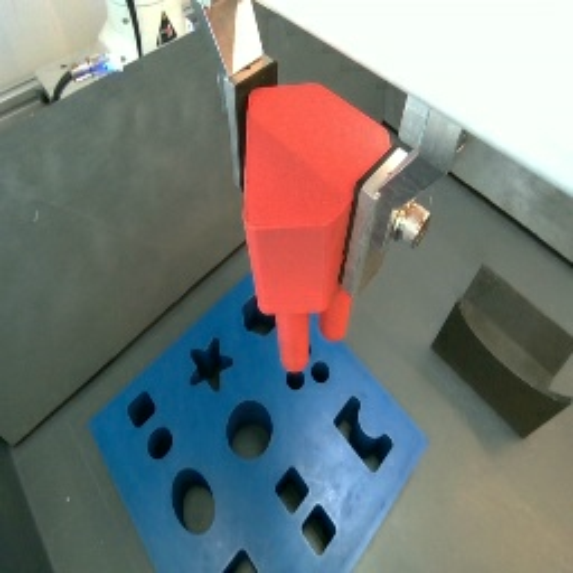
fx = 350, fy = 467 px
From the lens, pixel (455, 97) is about 6.9 cm away.
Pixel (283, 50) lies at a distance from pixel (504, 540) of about 45.9 cm.
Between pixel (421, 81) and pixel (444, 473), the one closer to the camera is pixel (421, 81).
